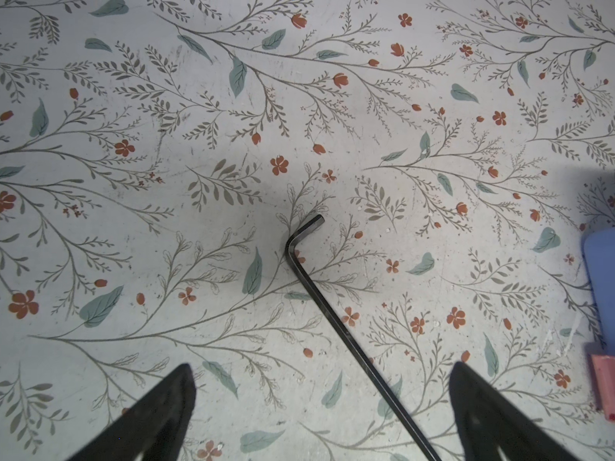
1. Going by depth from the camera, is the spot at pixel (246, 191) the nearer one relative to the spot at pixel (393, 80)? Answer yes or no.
yes
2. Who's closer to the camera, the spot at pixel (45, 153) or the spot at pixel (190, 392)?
the spot at pixel (190, 392)
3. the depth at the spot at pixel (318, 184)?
9.1 inches
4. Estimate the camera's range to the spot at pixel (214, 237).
8.5 inches
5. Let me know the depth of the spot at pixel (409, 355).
8.2 inches
